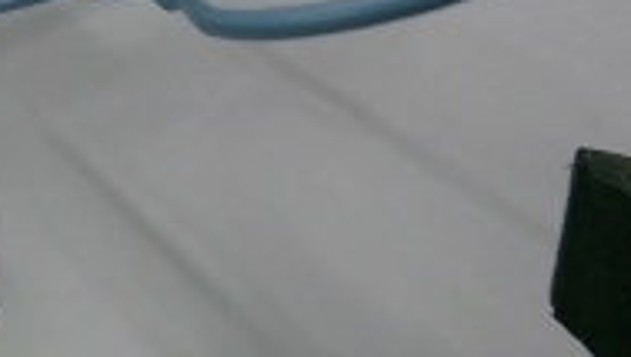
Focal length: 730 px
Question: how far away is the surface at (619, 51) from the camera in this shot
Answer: Its depth is about 22.6 centimeters.

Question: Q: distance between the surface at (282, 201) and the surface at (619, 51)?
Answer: 11.1 centimeters or so.

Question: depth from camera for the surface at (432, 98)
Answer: It's about 21.8 centimeters away.

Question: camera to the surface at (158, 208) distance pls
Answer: 19.7 centimeters or so.

